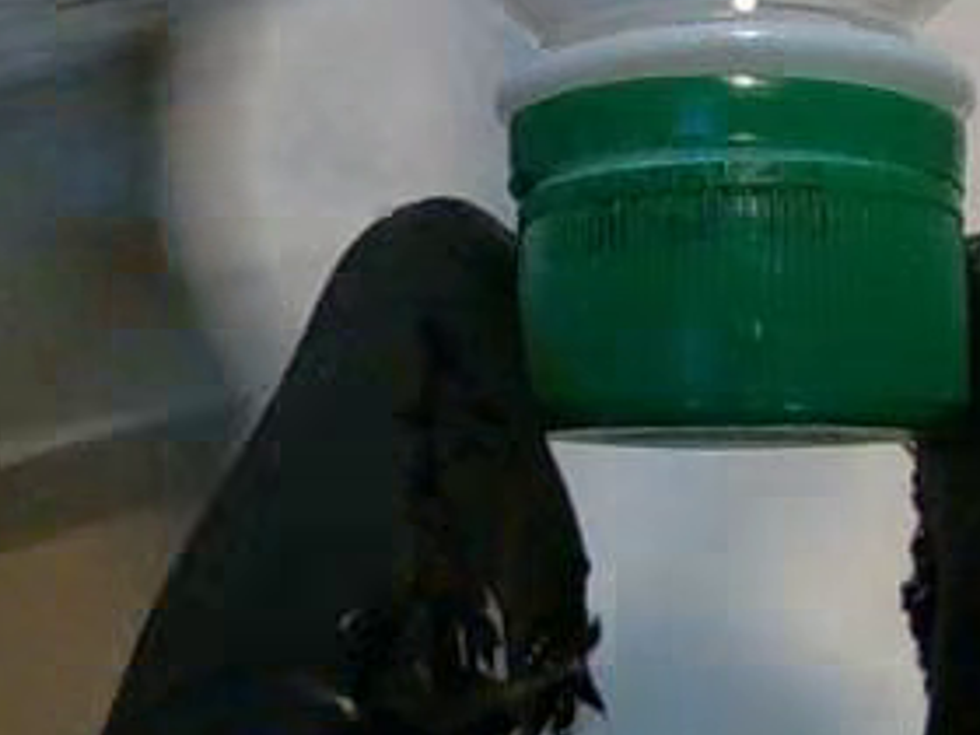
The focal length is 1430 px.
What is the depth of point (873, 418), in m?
0.08
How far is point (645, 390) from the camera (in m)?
0.07
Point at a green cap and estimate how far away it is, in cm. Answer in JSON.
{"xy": [733, 257], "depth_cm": 7.7}
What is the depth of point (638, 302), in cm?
7.7
